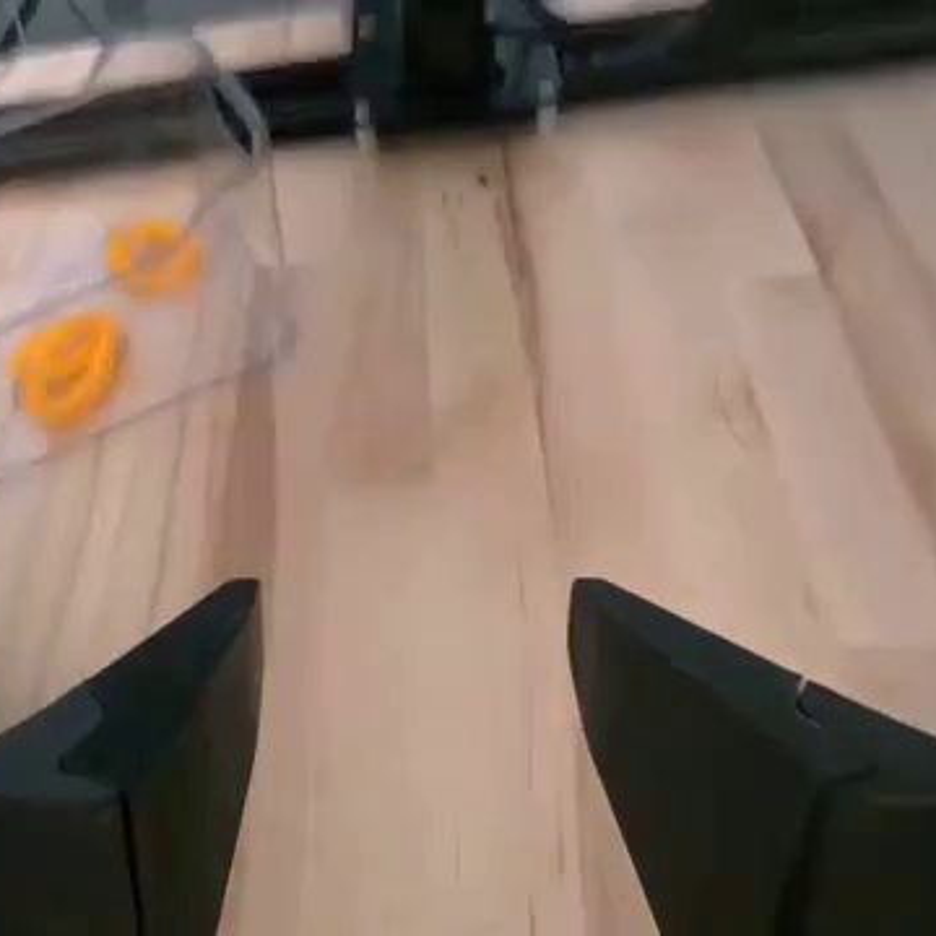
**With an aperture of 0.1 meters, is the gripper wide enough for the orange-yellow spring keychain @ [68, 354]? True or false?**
true

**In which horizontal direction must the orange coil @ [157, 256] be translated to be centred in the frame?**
right

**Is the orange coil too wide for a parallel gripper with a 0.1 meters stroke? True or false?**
false

